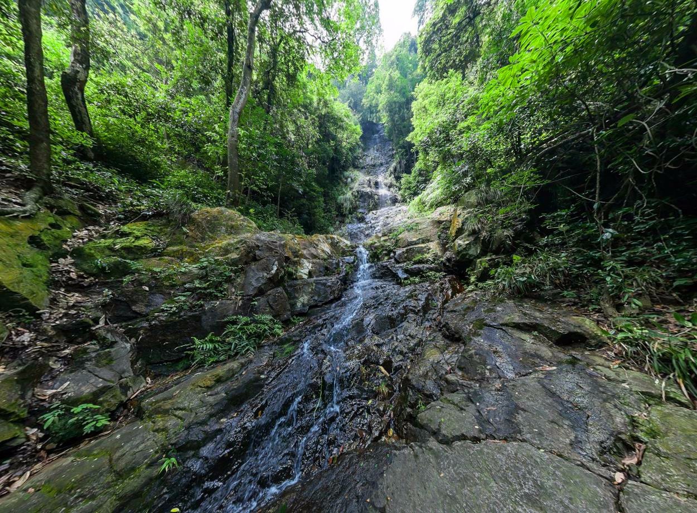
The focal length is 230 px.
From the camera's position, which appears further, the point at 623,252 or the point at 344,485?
the point at 623,252

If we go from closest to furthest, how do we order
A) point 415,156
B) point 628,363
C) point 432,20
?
point 628,363, point 432,20, point 415,156

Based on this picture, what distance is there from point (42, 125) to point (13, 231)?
1849 millimetres

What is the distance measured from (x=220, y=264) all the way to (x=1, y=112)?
483 cm

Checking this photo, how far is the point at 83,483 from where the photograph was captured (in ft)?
6.94

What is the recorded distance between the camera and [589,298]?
11.1 ft

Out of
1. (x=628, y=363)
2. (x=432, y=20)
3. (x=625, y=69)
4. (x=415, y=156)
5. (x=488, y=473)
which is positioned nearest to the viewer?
(x=488, y=473)

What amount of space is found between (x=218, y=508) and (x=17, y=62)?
9027 mm

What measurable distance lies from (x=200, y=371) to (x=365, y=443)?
2871 mm

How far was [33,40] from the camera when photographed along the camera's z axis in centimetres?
342

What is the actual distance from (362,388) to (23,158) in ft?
24.3

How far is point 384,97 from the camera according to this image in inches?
853

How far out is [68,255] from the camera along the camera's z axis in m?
3.69

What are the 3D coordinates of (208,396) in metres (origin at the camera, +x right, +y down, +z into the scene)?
(-2.01, 2.01, 3.25)

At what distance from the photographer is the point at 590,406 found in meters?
2.13

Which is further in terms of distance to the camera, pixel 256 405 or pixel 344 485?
pixel 256 405

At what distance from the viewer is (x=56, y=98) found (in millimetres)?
5586

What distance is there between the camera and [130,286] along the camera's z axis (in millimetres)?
3910

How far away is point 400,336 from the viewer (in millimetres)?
4426

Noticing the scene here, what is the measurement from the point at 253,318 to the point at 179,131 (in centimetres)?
732

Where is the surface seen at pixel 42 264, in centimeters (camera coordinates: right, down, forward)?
(-449, 12, 331)

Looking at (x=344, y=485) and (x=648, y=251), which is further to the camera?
(x=648, y=251)

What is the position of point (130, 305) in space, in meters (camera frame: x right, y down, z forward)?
(-3.65, 0.83, 3.79)
